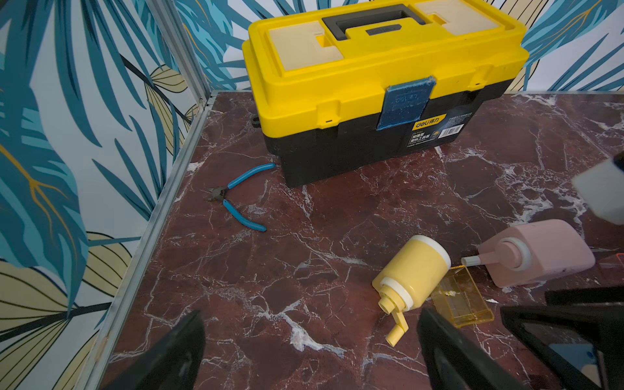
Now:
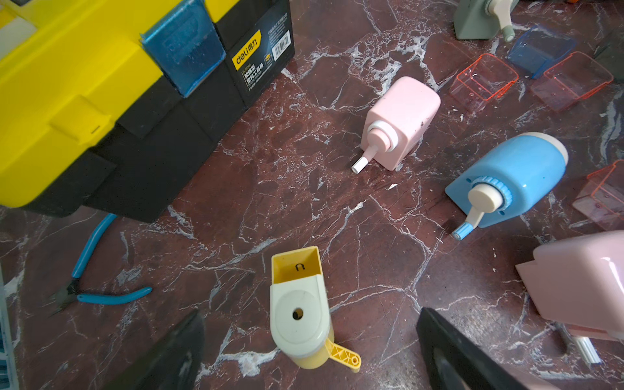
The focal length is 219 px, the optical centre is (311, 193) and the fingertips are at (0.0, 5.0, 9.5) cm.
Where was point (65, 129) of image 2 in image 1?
[317, 112]
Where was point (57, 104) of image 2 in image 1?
[326, 98]
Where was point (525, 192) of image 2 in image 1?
out of view
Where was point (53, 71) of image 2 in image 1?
[339, 82]
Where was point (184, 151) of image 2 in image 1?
[343, 159]
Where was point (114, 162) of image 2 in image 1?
[316, 142]
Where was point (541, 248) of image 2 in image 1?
out of view
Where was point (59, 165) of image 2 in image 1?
[300, 128]
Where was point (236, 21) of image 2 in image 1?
[442, 103]
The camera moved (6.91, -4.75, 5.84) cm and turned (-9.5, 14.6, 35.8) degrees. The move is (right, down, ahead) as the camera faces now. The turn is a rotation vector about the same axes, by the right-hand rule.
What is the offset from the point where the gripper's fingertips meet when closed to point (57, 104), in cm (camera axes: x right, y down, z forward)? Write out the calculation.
In image 1: (326, 98)
Lens distortion: small
Without the rotation = (326, 98) rotated by (9.5, -14.6, -35.8) degrees = (192, 76)
Shift in x = 192 - 57 = 135 px
Pixels from centre = 192 - 311 = -119 px
Depth = (focal length × move right - pixels from centre × move ahead) / shift = (219 × 6.91 - (-119) × 5.84) / 135 = (1513.29 - (-694.96)) / 135 = 2208.25 / 135 = 16.4 cm
Right of the camera ≈ -19.1 cm
Down from the camera ≈ -6.2 cm
From the fingertips = (right, down, depth) - fingertips = (-19.1, -6.2, 16.4) - (0.0, 5.0, 9.5) = (-19.1, -11.2, 6.9) cm
Between the fingers? no
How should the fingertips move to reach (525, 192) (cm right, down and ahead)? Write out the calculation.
In image 1: out of view, so can't triangulate
Estimated depth ≈ 18.6 cm
Right of the camera = (x - centre x) × depth / focal length = (525 - 311) × 18.6 / 219 = 18.2 cm
Down from the camera = (y - centre y) × depth / focal length = (192 - 193) × 18.6 / 219 = -0.1 cm
From the fingertips = (right, down, depth) - fingertips = (18.2, -0.1, 18.6) - (0.0, 5.0, 9.5) = (18.2, -5.1, 9.1) cm
Between the fingers? no
